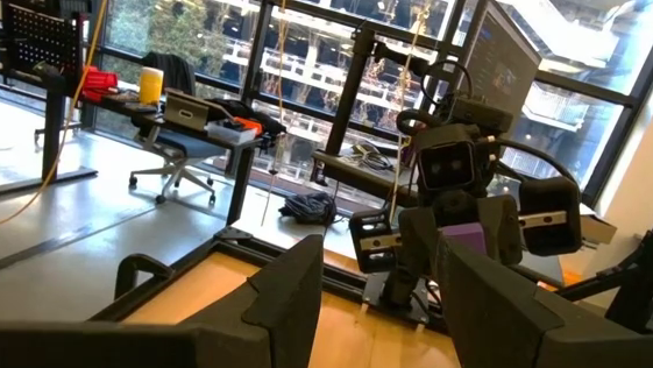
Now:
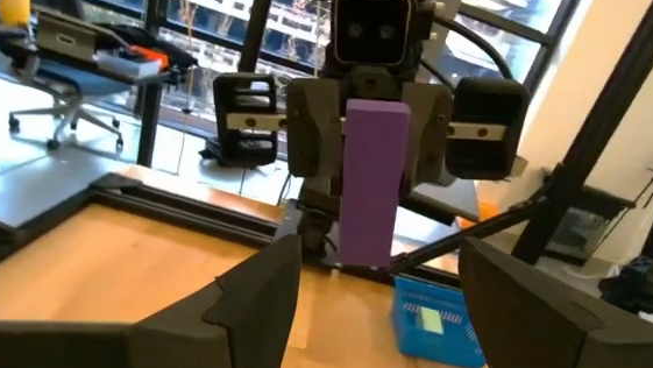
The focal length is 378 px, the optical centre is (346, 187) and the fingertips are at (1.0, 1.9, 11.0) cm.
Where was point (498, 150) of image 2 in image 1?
[566, 230]
